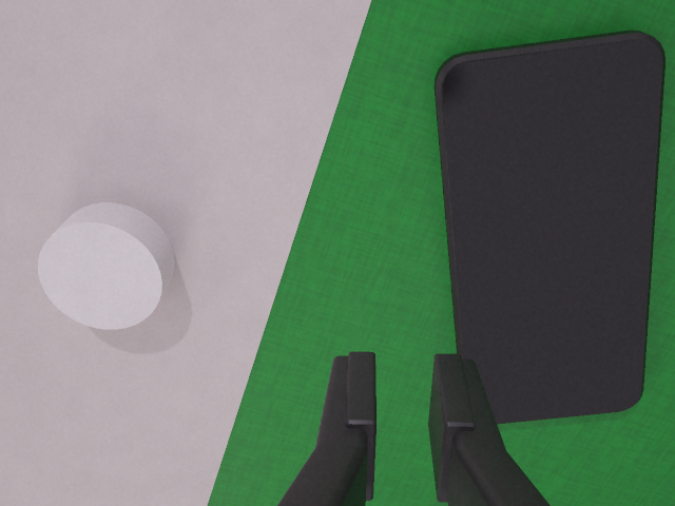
Give the distance from the end effector fingertips to the cap near (107,266). (Unit: centimeters) -> 13.0 centimeters
To grab the phone near (553,217), do I steer left or right? -> Right
Estimate the distance from the camera to the phone near (553,217). (Unit: centimeters) -> 23.1 centimeters
what's the in-plane offset to the spot at (124,404) from the tool tip's line
(Unit: centimeters) -> 10.7 centimeters left; 8.9 centimeters down
If you want to line up with the spot at (83,462), is it a left or a right move? -> Left
